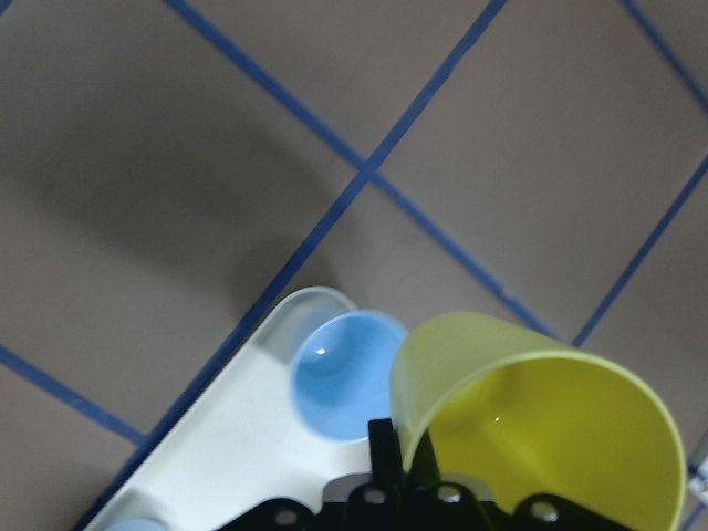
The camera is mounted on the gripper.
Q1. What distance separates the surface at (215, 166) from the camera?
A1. Estimated at 34.6 centimeters.

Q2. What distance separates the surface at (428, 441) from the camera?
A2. Estimated at 14.2 centimeters.

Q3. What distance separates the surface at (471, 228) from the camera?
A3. Estimated at 40.2 centimeters.

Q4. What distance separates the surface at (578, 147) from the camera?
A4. Estimated at 41.9 centimeters.

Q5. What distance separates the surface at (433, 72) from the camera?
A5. Estimated at 37.9 centimeters.

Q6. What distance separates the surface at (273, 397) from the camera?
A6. Estimated at 37.1 centimeters.

